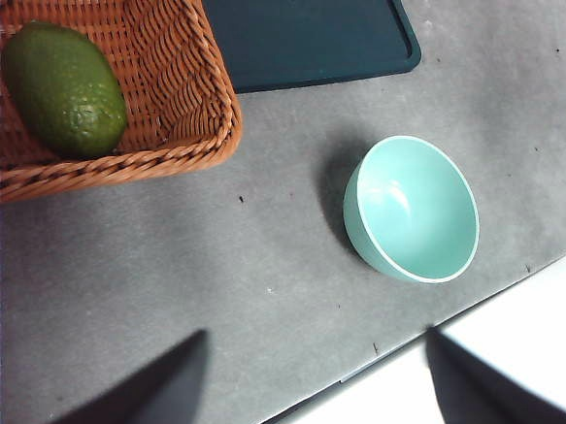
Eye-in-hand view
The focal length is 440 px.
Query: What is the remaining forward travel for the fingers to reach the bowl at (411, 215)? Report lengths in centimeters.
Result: 27.6 centimeters.
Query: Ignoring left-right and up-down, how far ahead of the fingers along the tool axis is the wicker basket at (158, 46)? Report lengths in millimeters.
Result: 221 millimeters.
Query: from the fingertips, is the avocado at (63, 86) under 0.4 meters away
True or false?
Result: True.
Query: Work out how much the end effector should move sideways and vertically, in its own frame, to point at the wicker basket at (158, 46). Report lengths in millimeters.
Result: 109 millimeters left, 85 millimeters up.
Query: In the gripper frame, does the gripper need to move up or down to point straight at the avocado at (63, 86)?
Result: Up.
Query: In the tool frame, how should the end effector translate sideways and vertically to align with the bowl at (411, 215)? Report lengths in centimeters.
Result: 8.4 centimeters right, 5.4 centimeters down.
